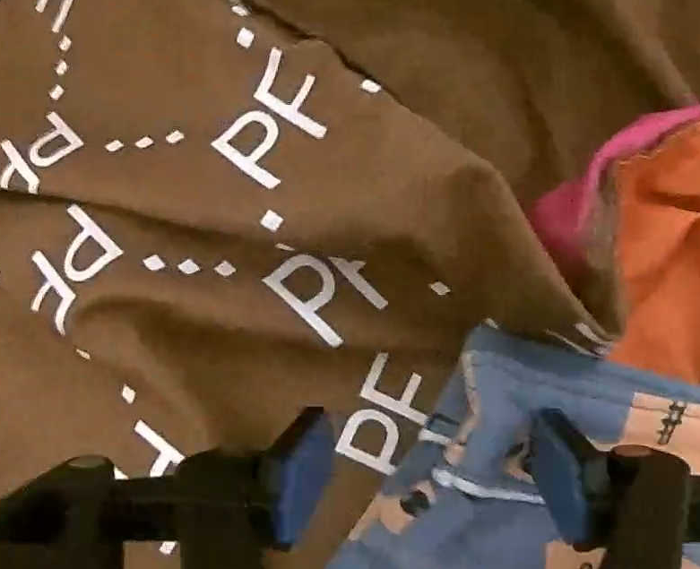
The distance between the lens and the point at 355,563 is 14.3 centimeters.
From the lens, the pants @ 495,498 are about 13.9 centimeters away.
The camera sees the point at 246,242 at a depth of 14.1 centimeters.
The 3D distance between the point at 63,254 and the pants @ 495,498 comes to 11.1 centimeters.
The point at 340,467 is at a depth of 15.0 centimeters.
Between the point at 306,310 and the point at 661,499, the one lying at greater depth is the point at 306,310.
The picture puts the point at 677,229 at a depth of 13.7 centimeters.
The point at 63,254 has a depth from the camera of 14.2 centimeters.
